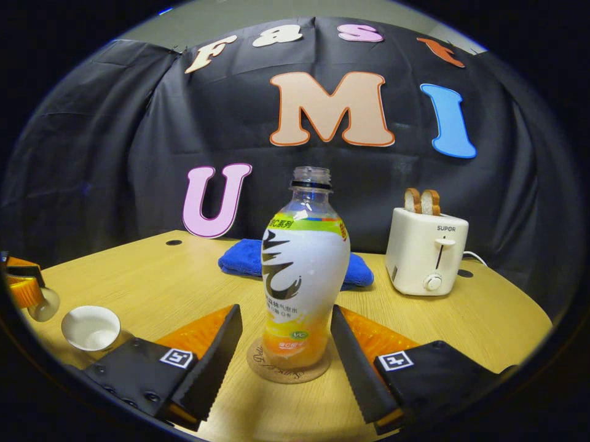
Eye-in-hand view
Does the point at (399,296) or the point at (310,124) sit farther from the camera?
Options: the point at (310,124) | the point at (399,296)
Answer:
the point at (310,124)
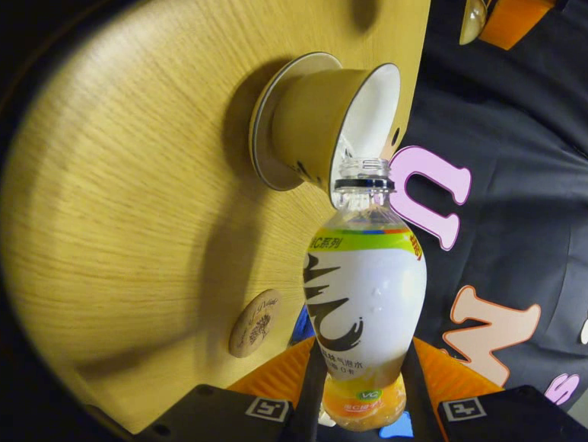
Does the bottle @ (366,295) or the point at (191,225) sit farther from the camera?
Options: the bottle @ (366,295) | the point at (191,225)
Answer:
the point at (191,225)
